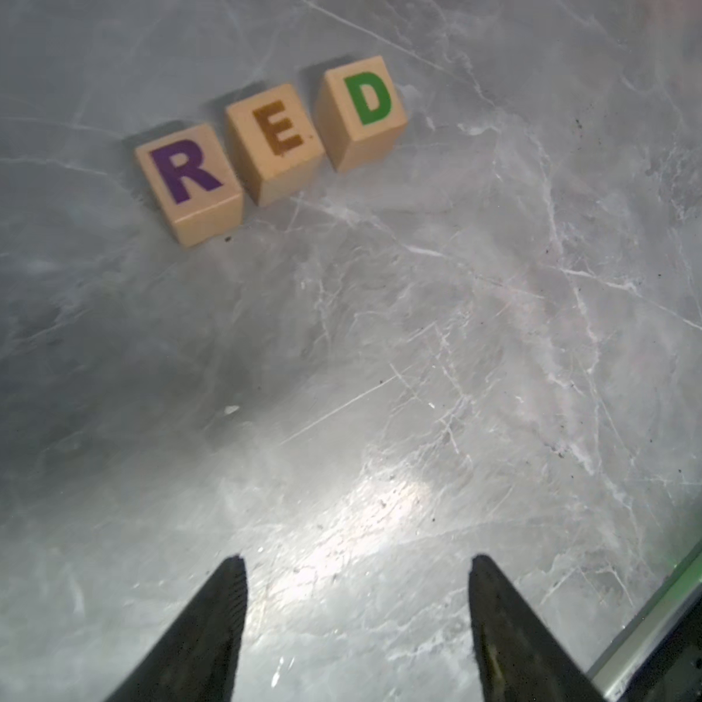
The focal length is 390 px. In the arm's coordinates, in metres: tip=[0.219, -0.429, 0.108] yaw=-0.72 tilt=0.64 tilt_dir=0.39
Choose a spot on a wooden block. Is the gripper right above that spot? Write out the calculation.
Wooden block: at (272, 135)
Where the gripper would land: (302, 488)
Gap right in the image ~ -0.019 m
Gap up in the image ~ 0.137 m
Image right, in the arm's axes = (cos(yaw), sin(yaw)) = (cos(-0.72), sin(-0.72)) = (0.752, -0.659)
Image up, in the arm's axes = (-sin(yaw), cos(yaw)) = (0.659, 0.752)
Move = gap right * image right + gap up * image up = -0.019 * (0.752, -0.659) + 0.137 * (0.659, 0.752) = (0.076, 0.116) m
New position = tip + move = (0.219, -0.429) + (0.076, 0.116) = (0.295, -0.313) m
Distance to move = sqrt(0.076**2 + 0.116**2) = 0.139 m
Lined up (within 0.02 m)? 0.139 >= 0.02, so no
